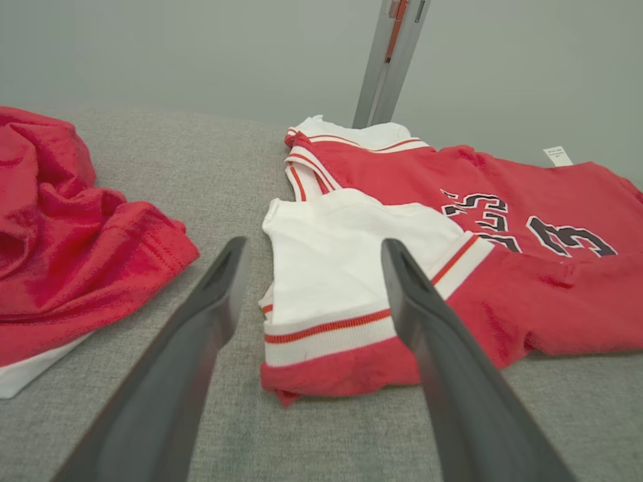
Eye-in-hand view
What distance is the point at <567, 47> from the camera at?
62.8 centimetres
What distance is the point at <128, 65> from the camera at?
59.5 centimetres
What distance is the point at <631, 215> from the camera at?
33.6 centimetres
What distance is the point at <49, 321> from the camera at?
13.9 centimetres
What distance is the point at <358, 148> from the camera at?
32.7 centimetres
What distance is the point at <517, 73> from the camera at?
65.7 centimetres
